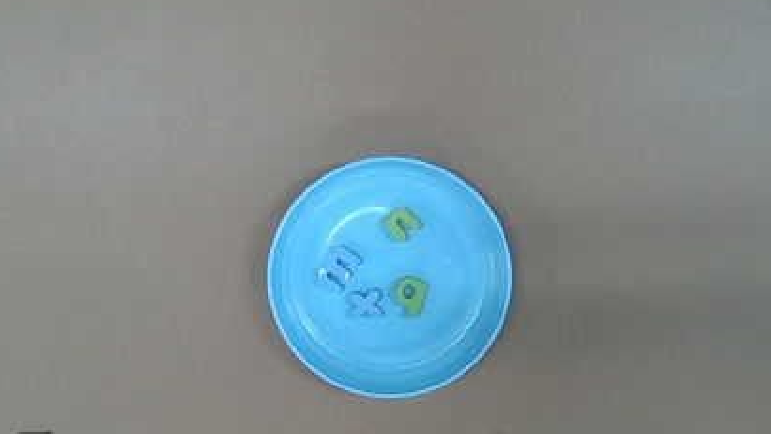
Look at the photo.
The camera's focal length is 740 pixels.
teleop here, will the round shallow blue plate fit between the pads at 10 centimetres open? no
